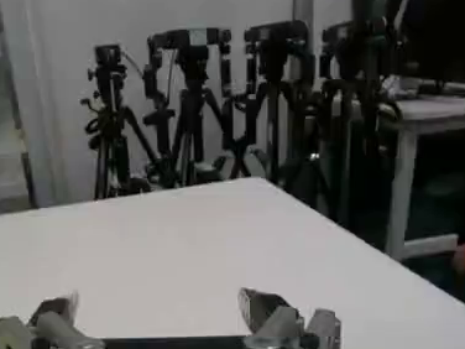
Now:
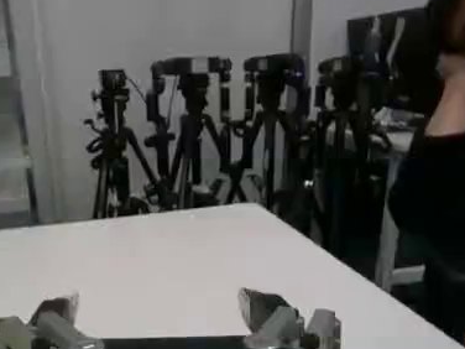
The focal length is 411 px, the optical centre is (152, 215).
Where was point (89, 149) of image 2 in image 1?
[87, 129]
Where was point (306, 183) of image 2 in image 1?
[312, 156]
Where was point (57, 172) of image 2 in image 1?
[56, 155]
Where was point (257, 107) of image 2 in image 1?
[260, 79]
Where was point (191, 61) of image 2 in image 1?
[188, 33]
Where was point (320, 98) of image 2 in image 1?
[325, 68]
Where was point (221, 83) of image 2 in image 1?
[222, 55]
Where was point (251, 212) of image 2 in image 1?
[257, 188]
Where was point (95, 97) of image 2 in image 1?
[91, 75]
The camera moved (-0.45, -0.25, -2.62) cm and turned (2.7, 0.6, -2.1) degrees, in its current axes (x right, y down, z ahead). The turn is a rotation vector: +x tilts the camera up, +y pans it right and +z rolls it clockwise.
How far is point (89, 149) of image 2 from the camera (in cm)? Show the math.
Match in image 1: (87, 129)
Lens distortion: small
Corrected for the turn = (87, 129) rotated by (-2.7, -0.6, 2.1) degrees = (86, 147)
Shift in x = 86 - 89 = -3 px, too small to triangulate
Estimated depth ≈ 144.1 cm
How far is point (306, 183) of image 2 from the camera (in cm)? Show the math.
Match in image 1: (312, 156)
Lens distortion: small
Corrected for the turn = (312, 156) rotated by (-2.7, -0.6, 2.1) degrees = (308, 182)
Shift in x = 308 - 306 = 2 px, too small to triangulate
Estimated depth ≈ 125.7 cm
